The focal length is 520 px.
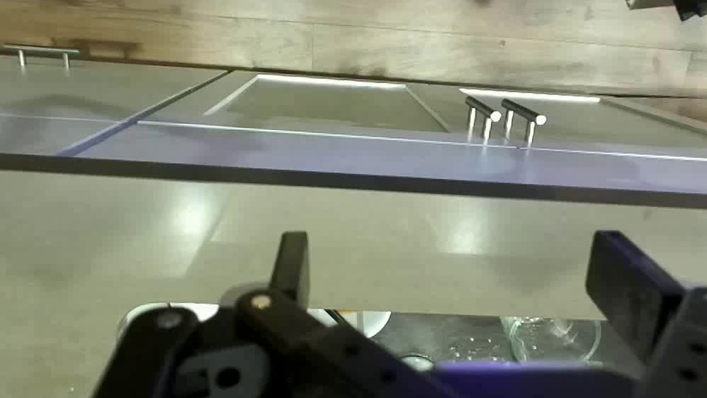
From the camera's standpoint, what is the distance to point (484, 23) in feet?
4.419

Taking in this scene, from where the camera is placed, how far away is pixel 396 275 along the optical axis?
376 mm

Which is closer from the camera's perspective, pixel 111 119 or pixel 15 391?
pixel 15 391

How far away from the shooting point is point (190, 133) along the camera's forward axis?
45.8cm

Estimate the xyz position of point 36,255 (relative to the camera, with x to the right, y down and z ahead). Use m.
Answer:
(-0.219, 0.039, 0.360)

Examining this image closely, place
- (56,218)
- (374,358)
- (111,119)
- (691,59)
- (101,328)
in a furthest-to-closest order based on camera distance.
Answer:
(691,59) → (111,119) → (101,328) → (56,218) → (374,358)

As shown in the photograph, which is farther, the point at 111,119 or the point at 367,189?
the point at 111,119

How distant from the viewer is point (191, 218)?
35.6cm

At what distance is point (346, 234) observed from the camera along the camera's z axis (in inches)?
14.34

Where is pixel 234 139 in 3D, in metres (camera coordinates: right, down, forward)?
(-0.102, -0.051, 0.448)

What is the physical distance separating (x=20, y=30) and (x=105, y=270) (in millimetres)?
1233

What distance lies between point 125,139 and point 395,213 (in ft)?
0.760

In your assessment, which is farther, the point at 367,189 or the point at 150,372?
the point at 367,189

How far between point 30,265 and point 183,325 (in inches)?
12.55

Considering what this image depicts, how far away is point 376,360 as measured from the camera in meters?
0.090

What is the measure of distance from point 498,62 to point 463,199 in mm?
1133

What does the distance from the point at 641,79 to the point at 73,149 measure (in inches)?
57.48

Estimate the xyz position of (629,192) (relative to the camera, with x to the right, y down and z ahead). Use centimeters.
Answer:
(20.0, -0.5, 37.7)

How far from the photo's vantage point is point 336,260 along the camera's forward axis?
37.0cm

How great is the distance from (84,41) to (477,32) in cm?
100.2

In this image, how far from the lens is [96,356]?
1.272ft

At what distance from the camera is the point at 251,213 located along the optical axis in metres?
0.357

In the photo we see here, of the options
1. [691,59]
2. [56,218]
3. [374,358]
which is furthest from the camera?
[691,59]
